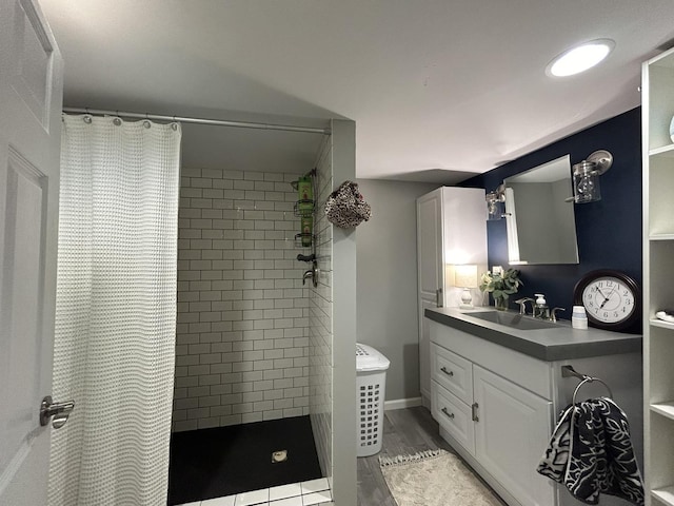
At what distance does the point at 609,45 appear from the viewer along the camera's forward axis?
1069 mm

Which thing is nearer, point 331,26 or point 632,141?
point 331,26

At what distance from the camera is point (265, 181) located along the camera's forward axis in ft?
8.40

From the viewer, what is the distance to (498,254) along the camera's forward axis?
2.49 m

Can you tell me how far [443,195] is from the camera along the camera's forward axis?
253cm

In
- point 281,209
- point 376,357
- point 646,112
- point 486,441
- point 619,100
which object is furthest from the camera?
point 281,209

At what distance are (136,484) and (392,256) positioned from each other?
2361 millimetres

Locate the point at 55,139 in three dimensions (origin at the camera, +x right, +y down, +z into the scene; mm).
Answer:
(-828, -333, 854)

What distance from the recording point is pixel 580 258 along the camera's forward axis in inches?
71.9

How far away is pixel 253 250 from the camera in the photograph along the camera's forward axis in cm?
254

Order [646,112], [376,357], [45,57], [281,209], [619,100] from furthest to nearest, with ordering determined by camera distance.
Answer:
[281,209]
[376,357]
[619,100]
[646,112]
[45,57]

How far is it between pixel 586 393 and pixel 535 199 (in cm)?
129

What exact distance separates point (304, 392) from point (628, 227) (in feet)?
8.30

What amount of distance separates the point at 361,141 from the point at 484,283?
152 centimetres

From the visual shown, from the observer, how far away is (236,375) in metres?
2.45

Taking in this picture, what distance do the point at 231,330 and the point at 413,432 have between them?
172 centimetres

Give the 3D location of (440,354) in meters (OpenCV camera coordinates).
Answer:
(0.79, 0.77, 2.21)

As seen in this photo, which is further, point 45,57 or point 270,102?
point 270,102

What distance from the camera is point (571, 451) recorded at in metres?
1.25

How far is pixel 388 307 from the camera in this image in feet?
9.31

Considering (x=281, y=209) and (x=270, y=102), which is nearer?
(x=270, y=102)

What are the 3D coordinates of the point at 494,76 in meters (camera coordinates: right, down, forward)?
(0.67, -0.75, 1.23)

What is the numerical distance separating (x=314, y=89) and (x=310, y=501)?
2117 millimetres
